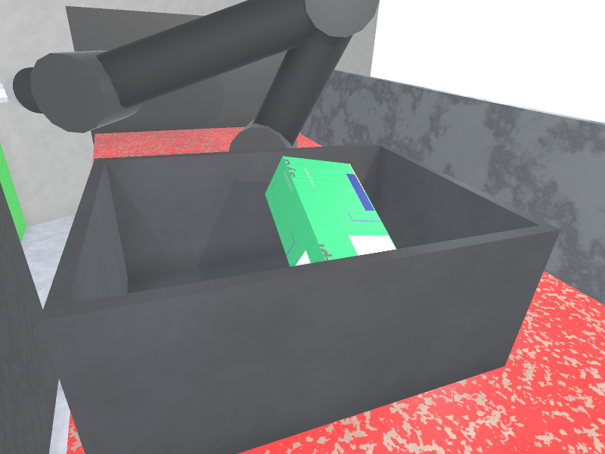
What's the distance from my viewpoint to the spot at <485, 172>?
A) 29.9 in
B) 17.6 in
A) 29.9 in
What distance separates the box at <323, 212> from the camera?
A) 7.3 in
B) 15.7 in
B) 15.7 in
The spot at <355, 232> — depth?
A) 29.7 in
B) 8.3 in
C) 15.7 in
C) 15.7 in
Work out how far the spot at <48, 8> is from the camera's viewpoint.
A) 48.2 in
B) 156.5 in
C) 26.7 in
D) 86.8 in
D) 86.8 in
